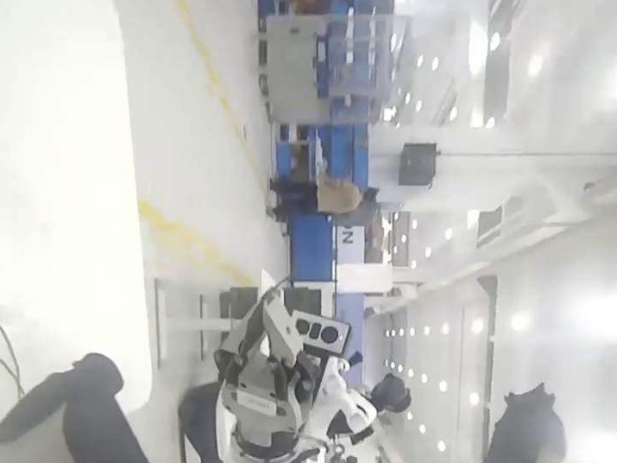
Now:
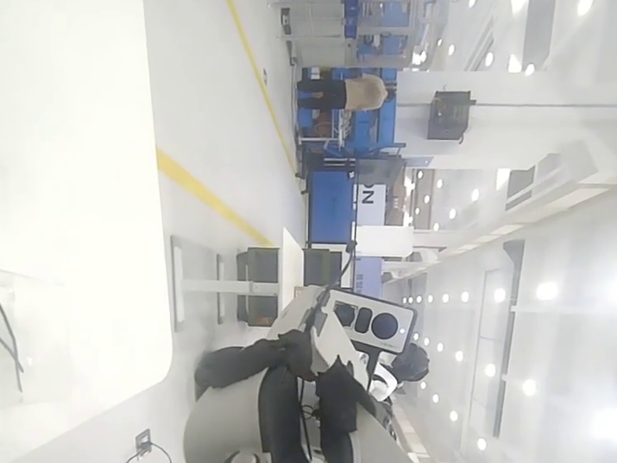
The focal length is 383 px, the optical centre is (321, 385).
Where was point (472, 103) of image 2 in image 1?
[438, 153]
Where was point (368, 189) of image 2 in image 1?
[347, 230]
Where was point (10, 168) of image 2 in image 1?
[19, 232]
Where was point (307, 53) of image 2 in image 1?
[284, 112]
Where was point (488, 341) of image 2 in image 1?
[470, 371]
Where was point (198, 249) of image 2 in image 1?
[182, 290]
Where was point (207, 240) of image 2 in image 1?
[190, 282]
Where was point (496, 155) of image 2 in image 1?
[463, 198]
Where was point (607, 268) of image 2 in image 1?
[574, 298]
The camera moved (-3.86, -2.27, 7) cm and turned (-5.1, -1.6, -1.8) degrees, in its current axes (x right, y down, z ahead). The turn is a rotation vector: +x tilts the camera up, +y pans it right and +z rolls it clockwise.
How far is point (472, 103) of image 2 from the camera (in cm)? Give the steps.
Same point in image 1: (438, 153)
Lens distortion: small
Corrected for the turn = (438, 153) rotated by (5.1, 1.6, 1.8) degrees = (466, 105)
Shift in x = 466 - 472 = -6 px, too small to triangulate
Depth by eye ≈ 521.4 cm
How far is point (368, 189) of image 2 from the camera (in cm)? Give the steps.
Same point in image 1: (347, 230)
Lens distortion: small
Corrected for the turn = (347, 230) rotated by (5.1, 1.6, 1.8) degrees = (365, 189)
Shift in x = 365 - 368 = -3 px, too small to triangulate
Depth by eye ≈ 582.1 cm
